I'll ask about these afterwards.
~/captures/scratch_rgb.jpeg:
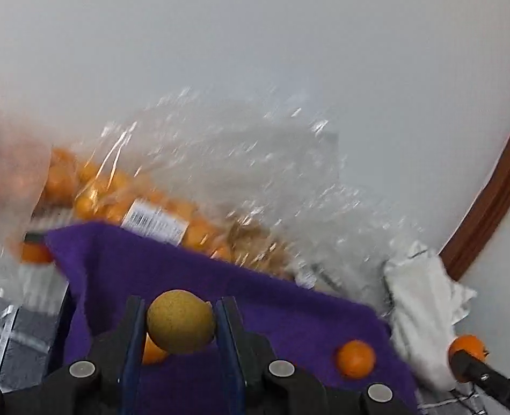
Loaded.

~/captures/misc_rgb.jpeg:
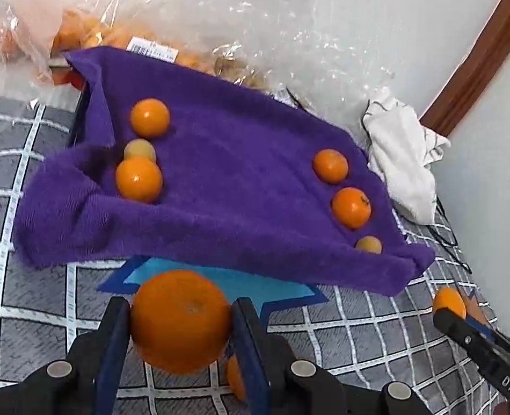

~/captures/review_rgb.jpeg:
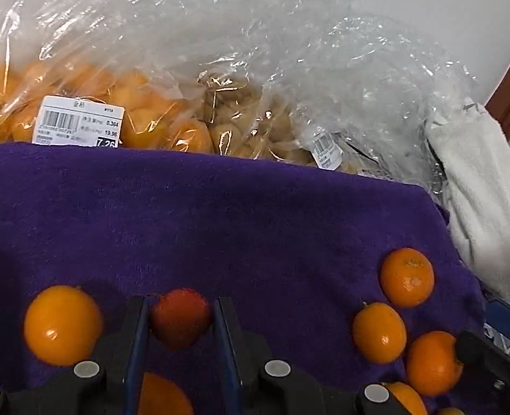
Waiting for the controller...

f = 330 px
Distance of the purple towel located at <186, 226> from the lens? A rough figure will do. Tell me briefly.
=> Approximately 183 mm.
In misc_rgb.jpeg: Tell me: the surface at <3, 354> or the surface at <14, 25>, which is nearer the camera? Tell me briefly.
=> The closer one is the surface at <3, 354>.
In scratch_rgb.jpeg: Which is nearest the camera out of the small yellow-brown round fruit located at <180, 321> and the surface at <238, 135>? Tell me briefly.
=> The small yellow-brown round fruit located at <180, 321>.
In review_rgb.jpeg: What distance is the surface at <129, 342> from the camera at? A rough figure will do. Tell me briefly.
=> It's 83 mm away.
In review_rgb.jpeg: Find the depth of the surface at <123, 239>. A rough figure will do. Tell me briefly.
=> Approximately 163 mm.
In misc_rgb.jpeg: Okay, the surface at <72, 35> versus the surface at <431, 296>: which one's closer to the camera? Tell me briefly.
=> That would be the surface at <72, 35>.
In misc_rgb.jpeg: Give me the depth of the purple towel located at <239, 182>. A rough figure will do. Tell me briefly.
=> 292 mm.
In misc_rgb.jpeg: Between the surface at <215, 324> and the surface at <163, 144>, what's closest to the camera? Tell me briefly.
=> I'd say the surface at <215, 324>.
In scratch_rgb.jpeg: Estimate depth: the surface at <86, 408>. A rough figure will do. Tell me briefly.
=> I'd estimate 59 mm.
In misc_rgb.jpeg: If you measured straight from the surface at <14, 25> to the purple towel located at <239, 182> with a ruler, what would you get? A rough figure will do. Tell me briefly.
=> approx 263 mm
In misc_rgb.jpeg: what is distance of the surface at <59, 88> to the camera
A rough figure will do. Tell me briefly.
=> Roughly 259 mm from the viewpoint.
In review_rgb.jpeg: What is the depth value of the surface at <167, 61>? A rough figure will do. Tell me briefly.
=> 216 mm or so.
